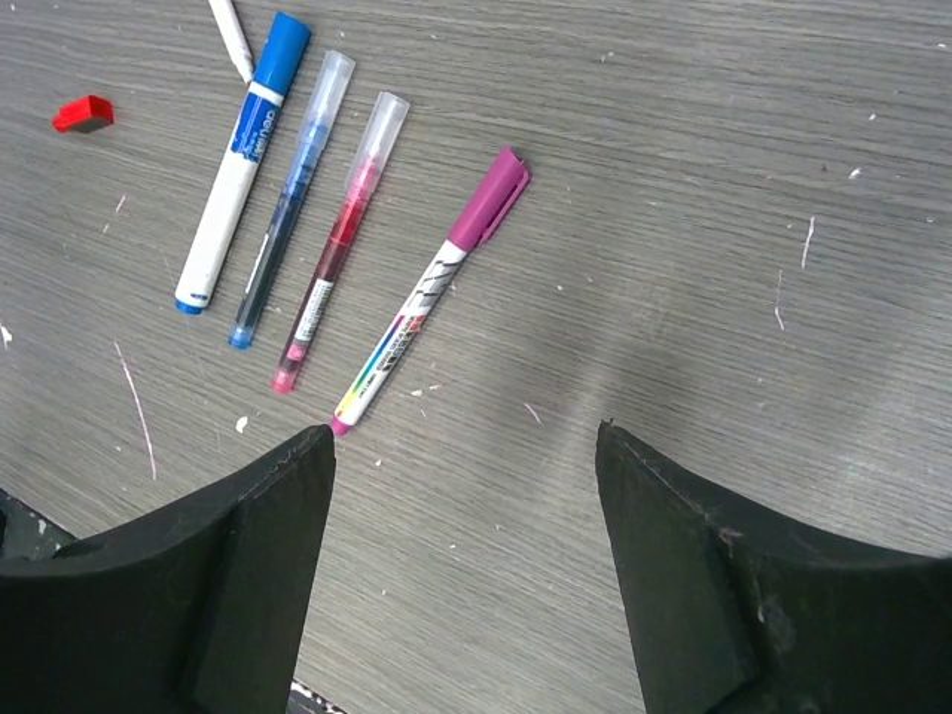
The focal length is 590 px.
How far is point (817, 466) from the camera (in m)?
0.198
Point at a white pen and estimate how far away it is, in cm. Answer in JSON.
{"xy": [246, 66], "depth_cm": 26.5}
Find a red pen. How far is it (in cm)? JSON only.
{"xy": [391, 110], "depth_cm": 23.8}
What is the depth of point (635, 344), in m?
0.217
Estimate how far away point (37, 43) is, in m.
0.323
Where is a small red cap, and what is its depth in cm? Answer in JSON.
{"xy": [84, 115], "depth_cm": 29.7}
